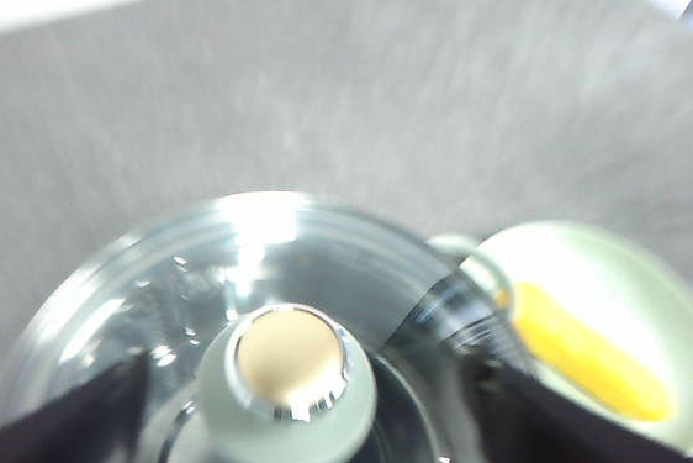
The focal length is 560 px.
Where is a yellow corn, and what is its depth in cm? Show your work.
Position in the image: (565, 343)
Edge pixels: (570, 380), (602, 337)
Span in the image = sqrt((602 - 570)**2 + (380 - 337)**2) = 54 px
True span ~ 3.9 cm
Distance = focal length * true span / span in the image = 560 * 3.9 / 54 = 40.4 cm
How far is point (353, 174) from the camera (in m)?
0.530
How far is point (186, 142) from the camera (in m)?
0.537
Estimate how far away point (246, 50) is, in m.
0.628
